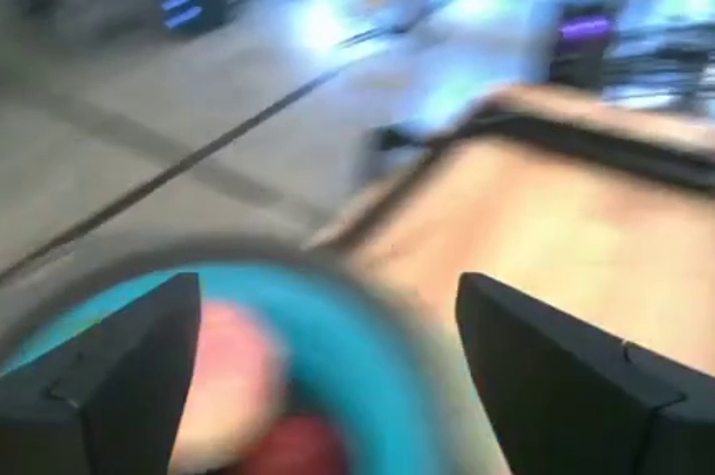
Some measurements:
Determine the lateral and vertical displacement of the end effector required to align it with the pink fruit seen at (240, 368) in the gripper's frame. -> Left by 1.2 in and down by 3.6 in
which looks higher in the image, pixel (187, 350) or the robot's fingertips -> The robot's fingertips
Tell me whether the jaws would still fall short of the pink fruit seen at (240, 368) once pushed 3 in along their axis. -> Yes
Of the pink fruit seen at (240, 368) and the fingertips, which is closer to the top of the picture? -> The fingertips
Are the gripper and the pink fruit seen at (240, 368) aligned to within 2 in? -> No
